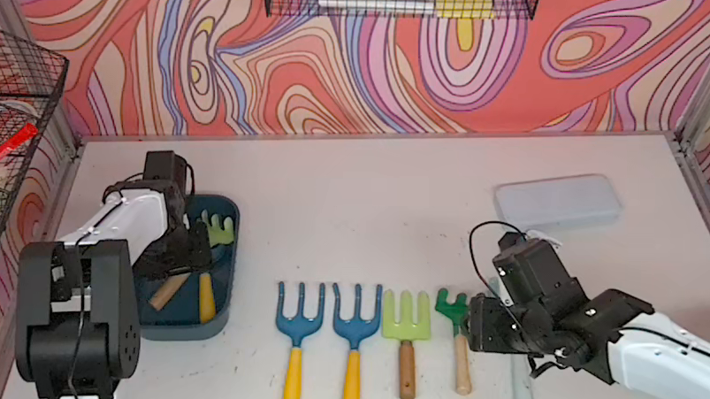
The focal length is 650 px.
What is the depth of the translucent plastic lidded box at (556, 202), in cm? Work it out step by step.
Real size ≈ 22.0 cm
Edge pixels: (494, 209), (618, 194)
Size in the image = √((618 - 494)² + (209 - 194)²) = 125 px
Depth = focal length × real size / size in the image = 650 × 22.0 / 125 = 114.4 cm
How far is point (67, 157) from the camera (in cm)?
126.0
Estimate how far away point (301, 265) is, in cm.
105.6
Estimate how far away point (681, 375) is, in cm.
53.7
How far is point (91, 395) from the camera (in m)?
0.574
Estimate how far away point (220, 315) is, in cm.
95.3
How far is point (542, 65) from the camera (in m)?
1.165
